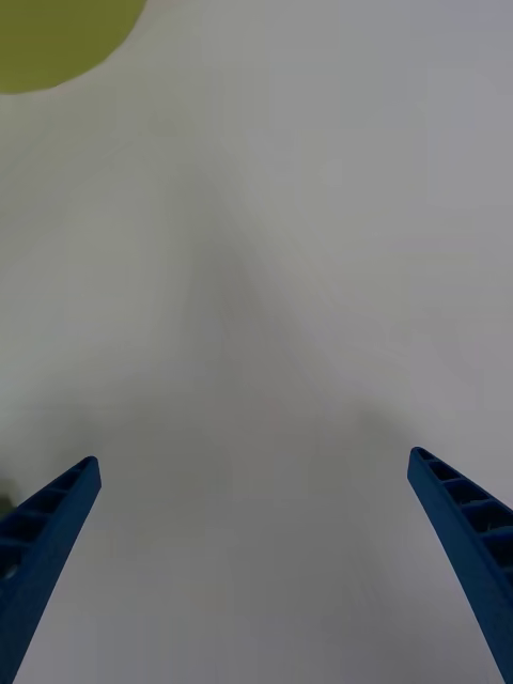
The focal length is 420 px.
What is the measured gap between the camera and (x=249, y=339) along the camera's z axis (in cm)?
21.4

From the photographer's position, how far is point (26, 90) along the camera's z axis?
0.814 feet

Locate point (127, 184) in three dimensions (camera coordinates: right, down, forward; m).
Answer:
(-0.071, -0.089, 0.234)

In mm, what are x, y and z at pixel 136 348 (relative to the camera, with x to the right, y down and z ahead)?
(-61, 3, 217)

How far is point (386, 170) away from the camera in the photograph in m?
0.225

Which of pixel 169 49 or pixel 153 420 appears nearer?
pixel 153 420

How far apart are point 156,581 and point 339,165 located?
0.759 ft

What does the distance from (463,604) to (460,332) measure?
12.4 cm

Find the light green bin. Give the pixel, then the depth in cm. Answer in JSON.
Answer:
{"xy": [52, 37], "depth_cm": 22.4}

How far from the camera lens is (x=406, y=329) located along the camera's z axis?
0.209 meters

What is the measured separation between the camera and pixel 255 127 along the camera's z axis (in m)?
0.235

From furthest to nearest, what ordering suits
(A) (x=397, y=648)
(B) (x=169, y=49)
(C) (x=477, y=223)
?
(B) (x=169, y=49) → (C) (x=477, y=223) → (A) (x=397, y=648)

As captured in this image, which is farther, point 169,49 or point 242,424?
point 169,49

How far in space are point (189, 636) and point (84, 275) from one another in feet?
0.610

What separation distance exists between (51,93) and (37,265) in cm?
10.9

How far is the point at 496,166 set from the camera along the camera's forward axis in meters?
0.221

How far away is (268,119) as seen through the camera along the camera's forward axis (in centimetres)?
23.6

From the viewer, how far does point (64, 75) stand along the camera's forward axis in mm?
246
